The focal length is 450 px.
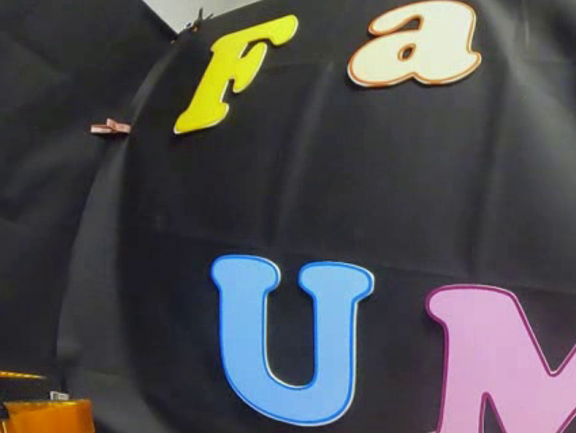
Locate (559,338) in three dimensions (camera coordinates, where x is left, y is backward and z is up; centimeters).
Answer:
(-33.6, -45.0, -17.6)

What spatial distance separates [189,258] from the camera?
32.65 inches

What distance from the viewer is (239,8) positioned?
1.020m

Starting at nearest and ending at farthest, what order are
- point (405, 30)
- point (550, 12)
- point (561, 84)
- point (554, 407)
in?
1. point (554, 407)
2. point (561, 84)
3. point (550, 12)
4. point (405, 30)

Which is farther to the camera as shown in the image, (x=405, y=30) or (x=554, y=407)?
(x=405, y=30)

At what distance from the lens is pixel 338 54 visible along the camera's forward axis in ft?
2.574

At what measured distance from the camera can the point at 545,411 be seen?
441 mm

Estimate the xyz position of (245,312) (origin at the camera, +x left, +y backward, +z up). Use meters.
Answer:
(0.078, -0.728, -0.176)

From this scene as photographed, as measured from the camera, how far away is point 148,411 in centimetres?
87.1

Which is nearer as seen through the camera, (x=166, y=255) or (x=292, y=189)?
(x=292, y=189)

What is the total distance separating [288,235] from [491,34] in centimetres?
51.8

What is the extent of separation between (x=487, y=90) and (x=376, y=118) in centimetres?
18.5

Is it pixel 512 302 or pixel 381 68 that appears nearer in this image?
pixel 512 302

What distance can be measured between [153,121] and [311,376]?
753 mm

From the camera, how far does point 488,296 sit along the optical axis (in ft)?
1.687

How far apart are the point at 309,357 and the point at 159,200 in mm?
499

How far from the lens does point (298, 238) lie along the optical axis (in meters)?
0.704

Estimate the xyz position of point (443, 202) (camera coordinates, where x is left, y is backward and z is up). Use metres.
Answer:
(-0.218, -0.587, 0.024)

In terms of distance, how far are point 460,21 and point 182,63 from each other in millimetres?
680

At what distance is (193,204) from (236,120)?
193mm

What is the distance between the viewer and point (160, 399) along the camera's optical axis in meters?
0.862

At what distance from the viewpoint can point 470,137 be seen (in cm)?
59.4

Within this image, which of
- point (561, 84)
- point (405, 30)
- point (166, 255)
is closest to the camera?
point (561, 84)
